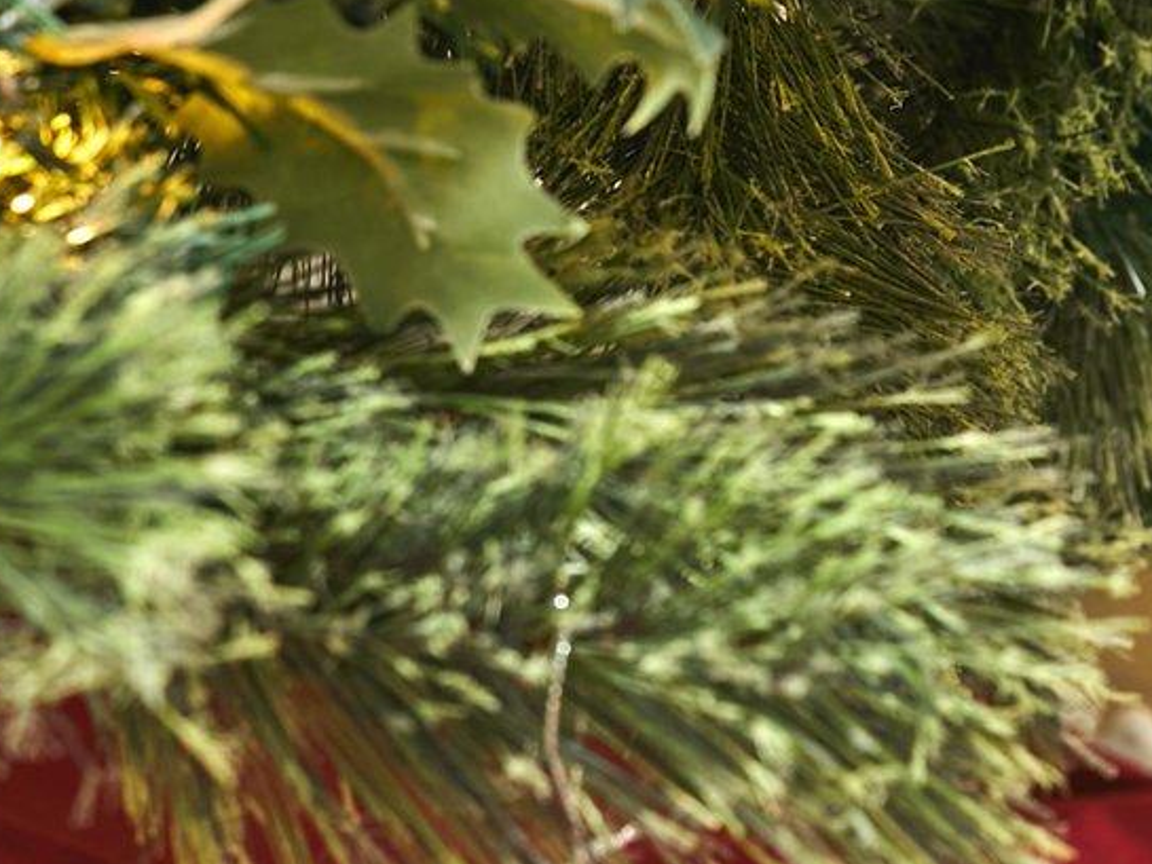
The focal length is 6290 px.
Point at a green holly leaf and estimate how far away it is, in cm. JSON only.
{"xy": [409, 110], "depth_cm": 93.2}
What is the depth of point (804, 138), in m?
1.24
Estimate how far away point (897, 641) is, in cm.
90.8
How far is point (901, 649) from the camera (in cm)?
90.7
